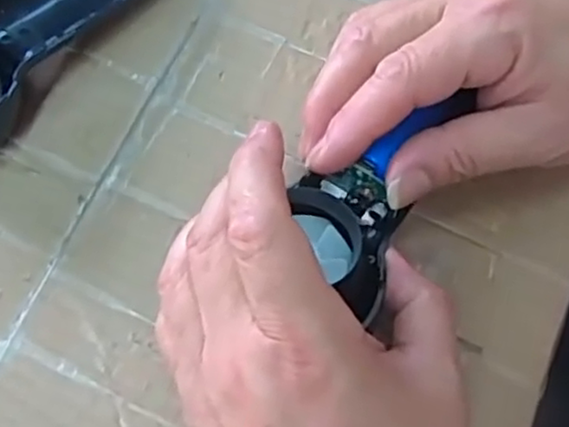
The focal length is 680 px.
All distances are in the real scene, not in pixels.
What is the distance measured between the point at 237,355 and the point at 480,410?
114 mm

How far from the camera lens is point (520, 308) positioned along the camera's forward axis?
0.291m

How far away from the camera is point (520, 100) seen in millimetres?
248

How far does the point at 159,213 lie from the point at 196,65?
0.073 metres

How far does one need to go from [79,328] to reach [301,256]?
0.115 meters

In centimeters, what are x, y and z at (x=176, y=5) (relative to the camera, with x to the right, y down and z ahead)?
(-5.3, -10.1, 31.9)

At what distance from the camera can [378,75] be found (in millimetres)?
245

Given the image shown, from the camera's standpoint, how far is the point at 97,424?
26.6 centimetres

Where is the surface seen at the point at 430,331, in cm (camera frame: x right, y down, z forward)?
(4.8, 3.8, 23.7)

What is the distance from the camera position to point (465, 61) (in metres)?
0.238

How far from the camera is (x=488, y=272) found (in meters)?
0.294

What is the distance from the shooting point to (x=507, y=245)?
0.296 meters

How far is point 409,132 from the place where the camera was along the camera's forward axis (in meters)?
0.259

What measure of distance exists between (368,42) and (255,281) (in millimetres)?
102

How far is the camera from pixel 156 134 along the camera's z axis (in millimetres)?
300

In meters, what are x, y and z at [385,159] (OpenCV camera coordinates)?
(0.038, -0.021, 0.261)

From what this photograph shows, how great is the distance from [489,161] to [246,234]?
0.326ft

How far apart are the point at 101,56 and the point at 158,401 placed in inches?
6.07
